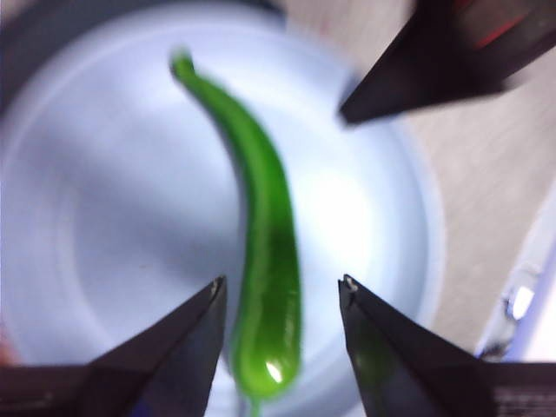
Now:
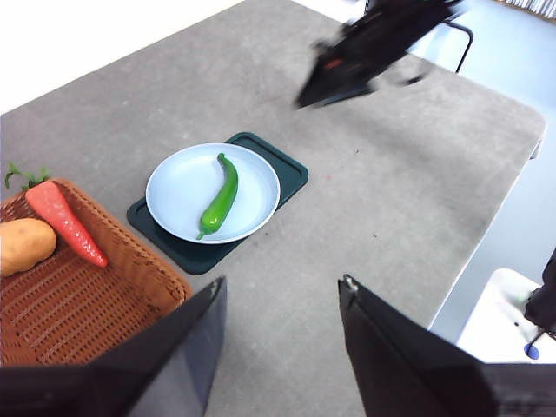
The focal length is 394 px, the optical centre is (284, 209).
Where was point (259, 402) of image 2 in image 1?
out of view
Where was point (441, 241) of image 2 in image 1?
[510, 163]
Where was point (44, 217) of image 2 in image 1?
out of view
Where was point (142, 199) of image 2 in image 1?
out of view
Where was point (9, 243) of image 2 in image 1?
out of view
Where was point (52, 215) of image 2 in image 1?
out of view
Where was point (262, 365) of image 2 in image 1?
out of view
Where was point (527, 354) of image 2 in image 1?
out of view
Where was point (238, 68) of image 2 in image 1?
out of view
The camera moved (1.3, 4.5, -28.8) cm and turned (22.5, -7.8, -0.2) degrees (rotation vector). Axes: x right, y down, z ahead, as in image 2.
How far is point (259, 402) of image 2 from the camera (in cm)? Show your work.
Same point in image 1: out of view, so can't triangulate
Estimated depth ≈ 45.0 cm
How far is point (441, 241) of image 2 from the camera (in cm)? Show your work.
Same point in image 1: (510, 163)
Lens distortion: small
Without the rotation = (510, 163) rotated by (-22.5, 7.8, 0.2) degrees = (598, 325)
Shift in x = 598 − 441 = 157 px
Pixels from centre = 598 − 284 = 314 px
Depth = (focal length × move right − pixels from centre × move ahead) / shift = (394 × 1.3 − 314 × (-28.8)) / 157 = (512.2 − (-9043.2)) / 157 = 9555.4 / 157 = 60.9 cm
